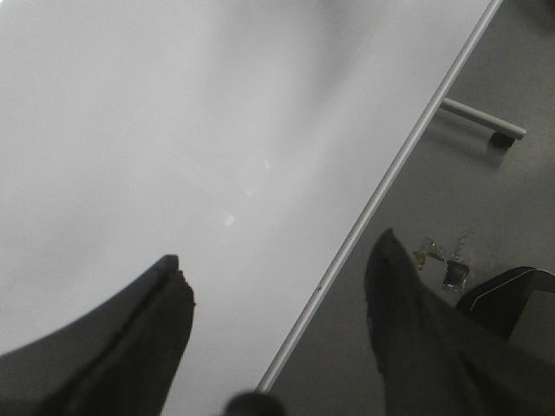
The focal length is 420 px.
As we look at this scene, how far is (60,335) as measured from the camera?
76mm

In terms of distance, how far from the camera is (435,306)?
9.2 centimetres

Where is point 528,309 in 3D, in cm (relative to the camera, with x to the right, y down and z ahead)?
(48.9, 23.7, 83.8)

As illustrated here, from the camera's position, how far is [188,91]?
325 mm

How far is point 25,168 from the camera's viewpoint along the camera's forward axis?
269mm

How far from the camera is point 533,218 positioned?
1110mm

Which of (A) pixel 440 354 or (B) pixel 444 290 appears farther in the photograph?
(B) pixel 444 290

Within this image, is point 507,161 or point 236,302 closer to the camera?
point 236,302

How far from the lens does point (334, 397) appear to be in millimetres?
1038

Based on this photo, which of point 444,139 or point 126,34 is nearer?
point 126,34

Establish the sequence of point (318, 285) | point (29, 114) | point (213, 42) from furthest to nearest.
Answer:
point (318, 285), point (213, 42), point (29, 114)

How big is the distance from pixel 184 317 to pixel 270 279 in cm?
31.1

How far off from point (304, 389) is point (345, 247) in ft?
2.385

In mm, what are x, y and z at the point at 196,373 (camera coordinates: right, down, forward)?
(-73, 164, 380)

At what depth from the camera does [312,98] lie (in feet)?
1.304

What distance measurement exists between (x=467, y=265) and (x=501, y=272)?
7.8 cm

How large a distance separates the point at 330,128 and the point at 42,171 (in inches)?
9.98

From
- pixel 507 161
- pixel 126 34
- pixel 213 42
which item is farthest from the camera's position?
pixel 507 161

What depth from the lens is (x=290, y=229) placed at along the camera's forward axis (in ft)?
1.362

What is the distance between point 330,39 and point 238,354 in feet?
1.013

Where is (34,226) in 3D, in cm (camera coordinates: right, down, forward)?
(-15.9, 2.5, 27.9)

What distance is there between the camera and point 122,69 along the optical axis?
11.53 inches

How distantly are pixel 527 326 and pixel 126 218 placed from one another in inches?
31.46
